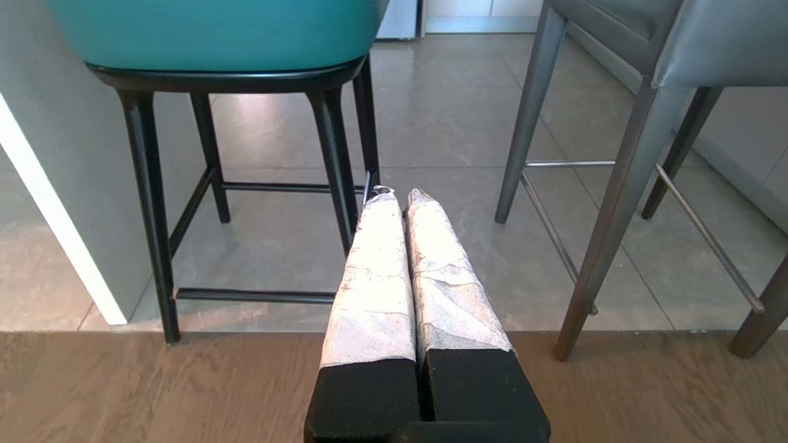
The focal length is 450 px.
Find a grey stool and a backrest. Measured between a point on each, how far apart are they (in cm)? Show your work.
Grey stool: at (704, 30), depth ≈ 50.0 cm
Backrest: at (142, 21), depth ≈ 48.9 cm
Offset across the image ≈ 62.4 cm
Depth offset = 50.0 - 48.9 = 1.1 cm
Distance = √(offset across the image² + depth offset²) = √(62.4² + 1.1²) = 62.4 cm
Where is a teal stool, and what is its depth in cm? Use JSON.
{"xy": [197, 34], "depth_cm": 49.7}
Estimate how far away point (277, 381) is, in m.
0.85
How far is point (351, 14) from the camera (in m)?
0.51
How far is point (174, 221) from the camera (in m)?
1.16
